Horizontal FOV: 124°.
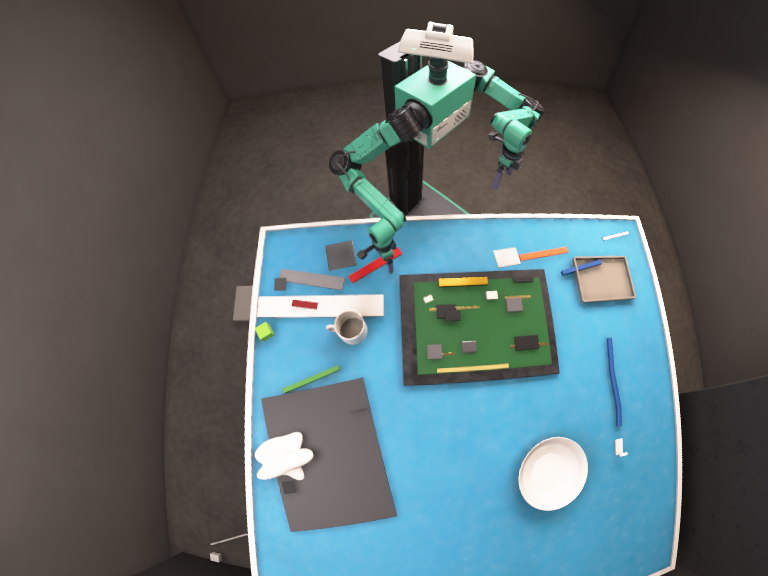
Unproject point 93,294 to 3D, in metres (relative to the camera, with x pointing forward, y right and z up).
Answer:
(1.370, -1.461, -0.033)

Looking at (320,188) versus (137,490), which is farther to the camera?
(320,188)

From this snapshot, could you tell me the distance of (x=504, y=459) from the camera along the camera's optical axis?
3.486 ft

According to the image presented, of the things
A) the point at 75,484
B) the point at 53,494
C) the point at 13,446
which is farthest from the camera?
the point at 75,484

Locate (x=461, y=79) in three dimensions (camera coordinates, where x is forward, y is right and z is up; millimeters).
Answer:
(1030, 259, 698)

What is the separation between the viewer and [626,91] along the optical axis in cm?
226.2

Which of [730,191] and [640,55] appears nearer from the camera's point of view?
[730,191]

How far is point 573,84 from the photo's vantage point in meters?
2.613

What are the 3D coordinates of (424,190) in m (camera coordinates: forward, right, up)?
(1.997, 0.235, 0.565)

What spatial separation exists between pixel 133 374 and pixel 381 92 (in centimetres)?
274.4

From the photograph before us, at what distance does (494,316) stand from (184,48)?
9.191ft

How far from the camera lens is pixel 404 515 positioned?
1021 millimetres

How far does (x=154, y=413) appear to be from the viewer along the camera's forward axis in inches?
69.69

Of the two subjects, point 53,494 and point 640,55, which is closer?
point 53,494

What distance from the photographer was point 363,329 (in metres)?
1.159

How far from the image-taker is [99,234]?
55.65 inches

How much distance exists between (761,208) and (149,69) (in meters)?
3.783

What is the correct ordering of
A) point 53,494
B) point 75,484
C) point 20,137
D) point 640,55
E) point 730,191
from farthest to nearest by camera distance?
point 640,55
point 730,191
point 75,484
point 53,494
point 20,137

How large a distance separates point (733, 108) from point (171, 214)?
369.4 cm

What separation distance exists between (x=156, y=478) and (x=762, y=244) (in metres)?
3.823

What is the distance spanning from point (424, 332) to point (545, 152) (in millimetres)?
1957

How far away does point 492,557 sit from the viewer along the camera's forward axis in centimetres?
94.0

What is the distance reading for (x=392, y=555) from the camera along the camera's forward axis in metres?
0.971
